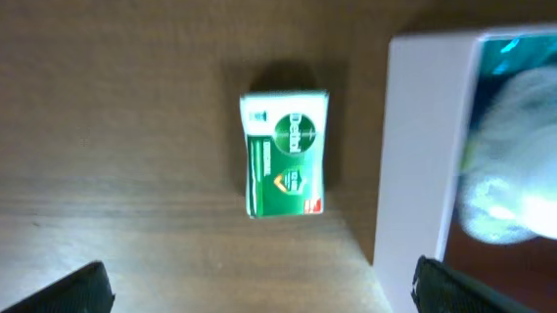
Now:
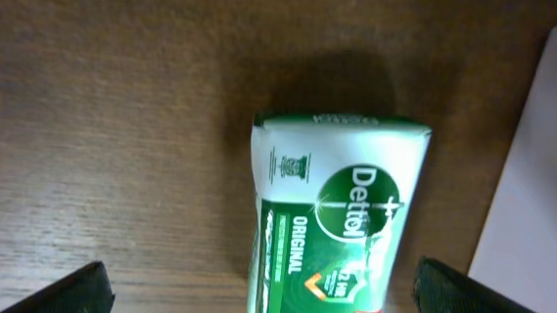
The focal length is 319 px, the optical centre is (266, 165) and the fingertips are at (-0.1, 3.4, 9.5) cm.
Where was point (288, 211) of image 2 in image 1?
[260, 139]
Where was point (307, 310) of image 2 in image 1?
[278, 200]
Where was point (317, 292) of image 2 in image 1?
[281, 187]
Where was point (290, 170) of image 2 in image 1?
[258, 118]
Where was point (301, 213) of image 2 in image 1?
[267, 140]
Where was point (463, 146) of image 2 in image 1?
[358, 106]
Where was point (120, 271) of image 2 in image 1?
[170, 194]
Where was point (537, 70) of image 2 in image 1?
[388, 62]
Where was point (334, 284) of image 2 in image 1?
[289, 181]
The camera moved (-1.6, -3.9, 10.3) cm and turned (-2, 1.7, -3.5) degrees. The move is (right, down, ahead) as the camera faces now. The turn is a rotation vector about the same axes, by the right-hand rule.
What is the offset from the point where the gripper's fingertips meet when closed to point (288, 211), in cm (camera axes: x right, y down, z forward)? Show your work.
In image 1: (260, 139)
Lens distortion: small
With the camera's turn undone = (260, 139) rotated by (2, -1.7, 3.5) degrees = (252, 127)
Shift in y = 127 − 211 = -84 px
Pixels from centre = 127 − 165 = -38 px
Depth = (focal length × move down − pixels from centre × move ahead) / shift = (319 × (-3.9) − (-38) × 10.3) / (-84) = (-1244.1 − (-391.4)) / (-84) = -852.7 / (-84) = 10.2 cm
Right of the camera = (x − centre x) × depth / focal length = (288 − 266) × 10.2 / 319 = 0.7 cm
Down from the camera = (y − centre y) × depth / focal length = (211 − 165) × 10.2 / 319 = 1.5 cm
From the fingertips = (right, down, depth) − fingertips = (0.7, 1.5, 10.2) − (-0.1, 3.4, 9.5) = (0.8, -1.9, 0.7) cm
Is that point where the fingertips would close? maybe
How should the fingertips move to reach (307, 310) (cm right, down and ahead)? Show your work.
In image 1: (278, 200)
Lens distortion: small
With the camera's turn undone = (278, 200) rotated by (2, -1.7, 3.5) degrees = (267, 189)
Shift in y = 189 − 310 = -121 px
Pixels from centre = 189 − 165 = 24 px
Depth = (focal length × move down − pixels from centre × move ahead) / shift = (319 × (-3.9) − 24 × 10.3) / (-121) = (-1244.1 − 247.2) / (-121) = -1491.3 / (-121) = 12.3 cm
Right of the camera = (x − centre x) × depth / focal length = (307 − 266) × 12.3 / 319 = 1.6 cm
Down from the camera = (y − centre y) × depth / focal length = (310 − 165) × 12.3 / 319 = 5.6 cm
From the fingertips = (right, down, depth) − fingertips = (1.6, 5.6, 12.3) − (-0.1, 3.4, 9.5) = (1.7, 2.2, 2.8) cm
Is that point where the fingertips would close? no
